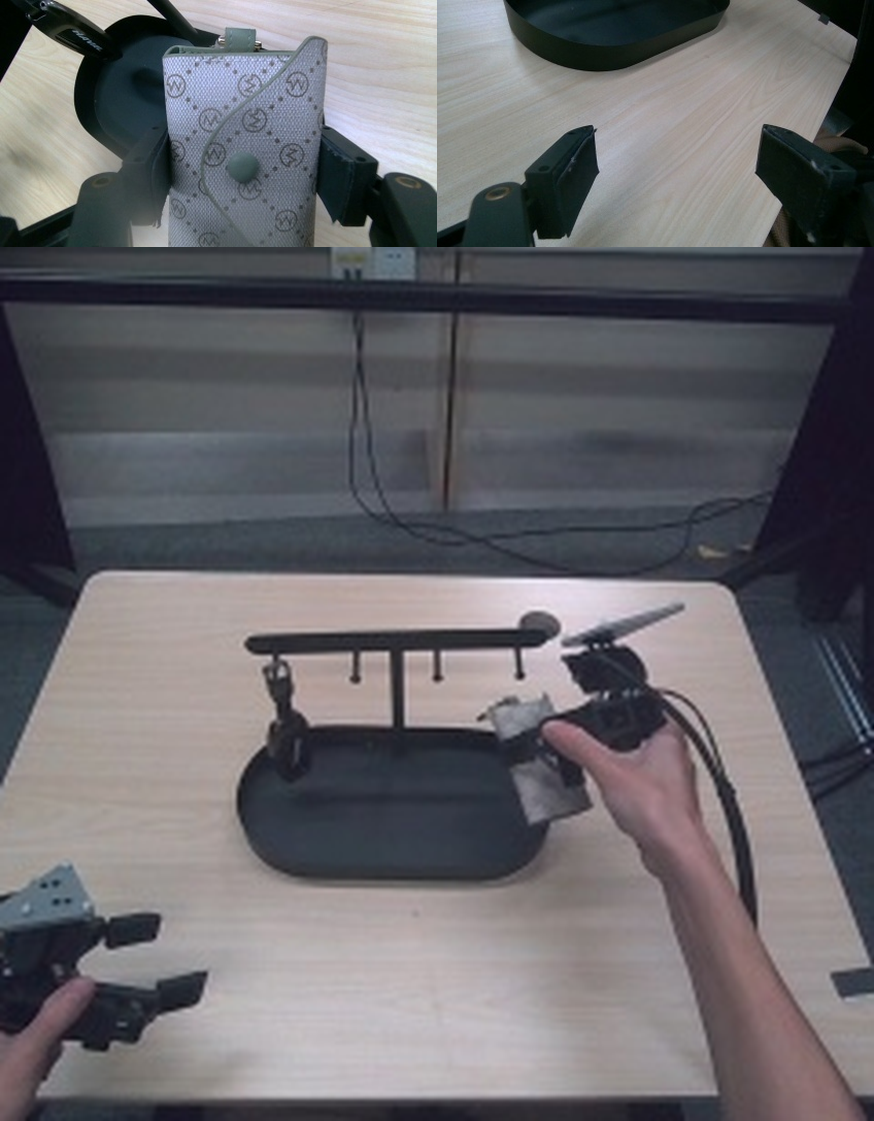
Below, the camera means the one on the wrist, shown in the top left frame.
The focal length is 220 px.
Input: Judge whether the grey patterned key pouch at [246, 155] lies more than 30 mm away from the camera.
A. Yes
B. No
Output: A
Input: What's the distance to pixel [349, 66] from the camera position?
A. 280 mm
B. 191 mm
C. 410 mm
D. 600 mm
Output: B
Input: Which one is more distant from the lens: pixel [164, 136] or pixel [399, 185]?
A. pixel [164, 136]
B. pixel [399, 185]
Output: A
